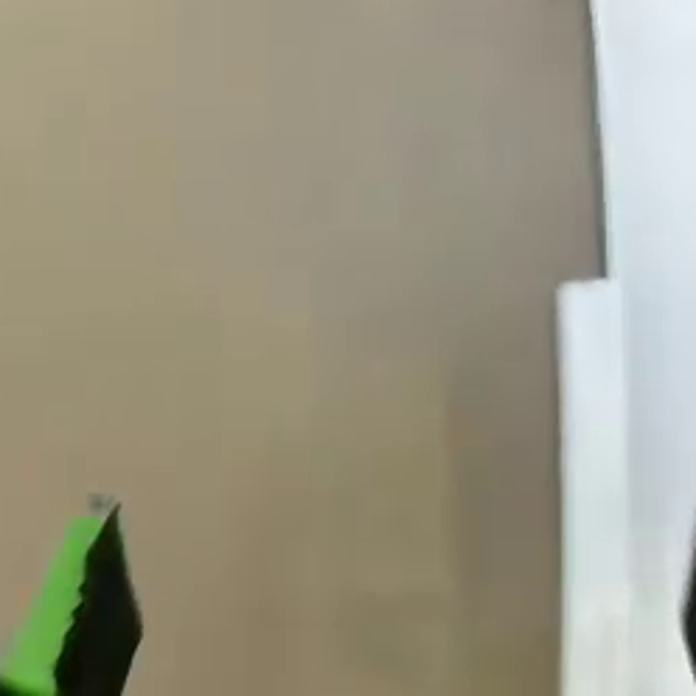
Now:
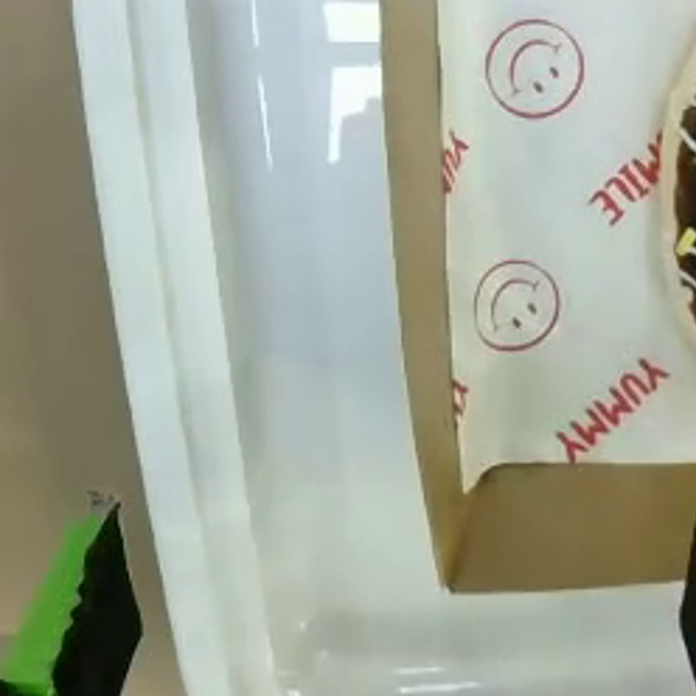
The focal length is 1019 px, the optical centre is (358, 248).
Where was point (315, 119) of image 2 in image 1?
[677, 374]
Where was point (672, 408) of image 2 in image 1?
out of view
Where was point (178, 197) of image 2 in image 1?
[612, 415]
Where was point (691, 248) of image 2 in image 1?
out of view
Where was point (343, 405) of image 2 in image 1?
[677, 549]
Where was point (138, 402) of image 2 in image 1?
[575, 540]
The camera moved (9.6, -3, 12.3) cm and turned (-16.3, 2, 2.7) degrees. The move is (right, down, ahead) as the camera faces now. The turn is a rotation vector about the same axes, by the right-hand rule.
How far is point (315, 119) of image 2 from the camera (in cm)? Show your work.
In image 1: (677, 374)
Lens distortion: too large to triangulate
Depth ≈ 18.5 cm
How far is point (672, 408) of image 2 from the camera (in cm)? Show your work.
In image 1: out of view, so can't triangulate
Depth ≈ 19.7 cm
